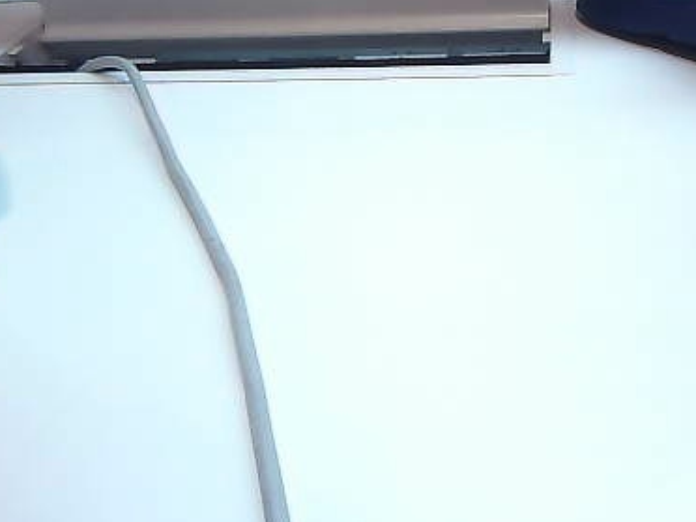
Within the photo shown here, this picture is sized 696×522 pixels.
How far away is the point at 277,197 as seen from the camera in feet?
1.364

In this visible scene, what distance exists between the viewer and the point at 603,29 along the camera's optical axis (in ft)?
1.757

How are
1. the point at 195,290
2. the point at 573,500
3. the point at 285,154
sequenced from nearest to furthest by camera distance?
1. the point at 573,500
2. the point at 195,290
3. the point at 285,154

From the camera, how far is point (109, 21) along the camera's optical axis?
2.102 feet

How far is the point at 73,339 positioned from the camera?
0.345 metres

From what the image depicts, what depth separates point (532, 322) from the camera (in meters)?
0.319

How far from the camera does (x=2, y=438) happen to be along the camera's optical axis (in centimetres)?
30.4

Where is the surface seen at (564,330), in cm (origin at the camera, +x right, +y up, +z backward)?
(8.1, -2.6, -31.3)

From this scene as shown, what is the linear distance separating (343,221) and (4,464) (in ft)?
0.560

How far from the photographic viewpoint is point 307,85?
521 mm

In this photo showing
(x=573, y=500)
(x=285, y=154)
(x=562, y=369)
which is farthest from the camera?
(x=285, y=154)

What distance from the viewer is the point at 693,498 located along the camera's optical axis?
248mm

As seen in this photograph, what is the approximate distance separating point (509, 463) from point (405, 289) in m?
0.098

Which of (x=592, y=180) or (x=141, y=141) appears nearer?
(x=592, y=180)

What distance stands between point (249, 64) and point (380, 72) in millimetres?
90

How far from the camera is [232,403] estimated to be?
0.303 meters

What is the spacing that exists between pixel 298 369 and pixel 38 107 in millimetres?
309

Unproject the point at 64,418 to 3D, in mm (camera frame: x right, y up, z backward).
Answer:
(-99, -55, -309)

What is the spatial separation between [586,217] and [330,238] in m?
0.115

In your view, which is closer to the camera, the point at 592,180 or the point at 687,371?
the point at 687,371

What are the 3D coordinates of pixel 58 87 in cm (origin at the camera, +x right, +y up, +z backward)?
(-18.5, 11.2, -56.0)

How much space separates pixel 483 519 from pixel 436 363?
68 mm

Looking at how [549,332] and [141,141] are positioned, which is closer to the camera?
[549,332]
